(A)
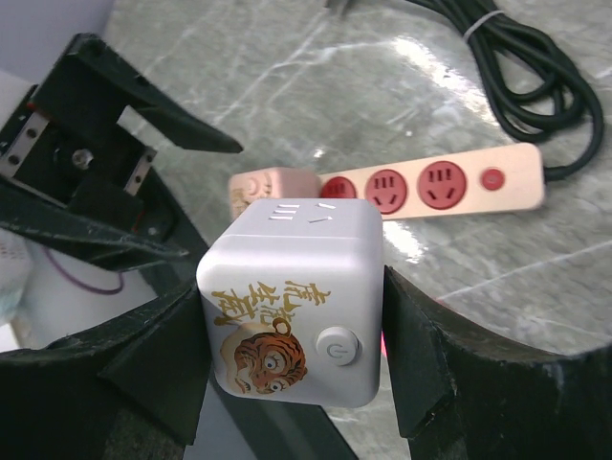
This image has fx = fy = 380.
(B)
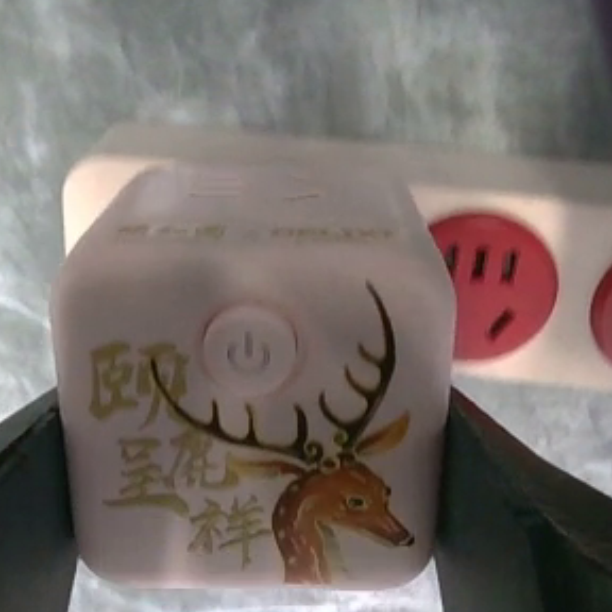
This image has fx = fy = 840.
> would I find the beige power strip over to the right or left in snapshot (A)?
right
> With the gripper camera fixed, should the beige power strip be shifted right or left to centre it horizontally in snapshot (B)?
left
